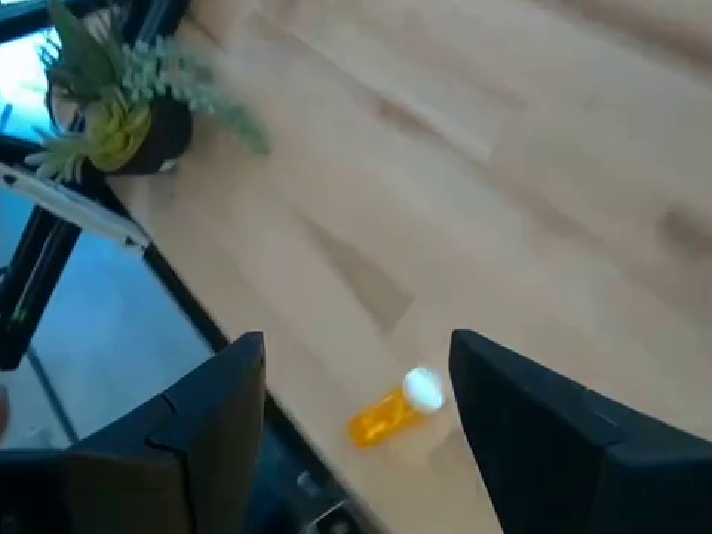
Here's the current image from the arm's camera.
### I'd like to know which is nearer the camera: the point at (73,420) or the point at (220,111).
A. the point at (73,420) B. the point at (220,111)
B. the point at (220,111)

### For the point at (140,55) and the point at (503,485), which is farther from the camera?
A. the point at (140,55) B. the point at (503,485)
A. the point at (140,55)

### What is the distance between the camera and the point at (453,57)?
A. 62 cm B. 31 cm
B. 31 cm

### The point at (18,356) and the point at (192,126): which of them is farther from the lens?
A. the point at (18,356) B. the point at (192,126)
A. the point at (18,356)

